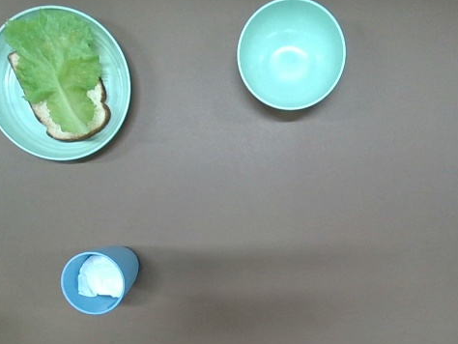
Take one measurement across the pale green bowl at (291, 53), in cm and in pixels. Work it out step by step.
True size ≈ 13.7 cm
Edge pixels: (237, 53), (345, 53)
Size in pixels = 345 - 237 = 108 px
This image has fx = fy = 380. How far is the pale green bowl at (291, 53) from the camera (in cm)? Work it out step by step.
Distance from the camera = focal length * true size / size in pixels = 380 * 13.7 / 108 = 48.2 cm
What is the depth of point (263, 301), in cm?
56.7
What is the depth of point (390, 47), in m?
0.515
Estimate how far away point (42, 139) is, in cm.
52.6
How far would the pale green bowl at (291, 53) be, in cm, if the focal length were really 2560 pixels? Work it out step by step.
Distance from the camera = focal length * true size / size in pixels = 2560 * 13.7 / 108 = 324.7 cm
